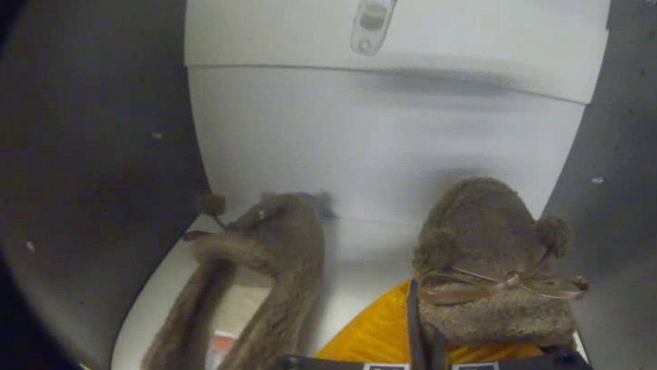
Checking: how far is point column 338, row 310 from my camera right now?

Around 20.1cm.

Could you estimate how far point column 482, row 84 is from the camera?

18.2cm.

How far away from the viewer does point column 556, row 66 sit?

It's 15.3cm away.

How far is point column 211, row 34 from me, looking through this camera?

Its depth is about 21.4cm.

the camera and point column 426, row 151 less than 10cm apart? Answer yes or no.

No.

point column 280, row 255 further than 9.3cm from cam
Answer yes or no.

Yes.

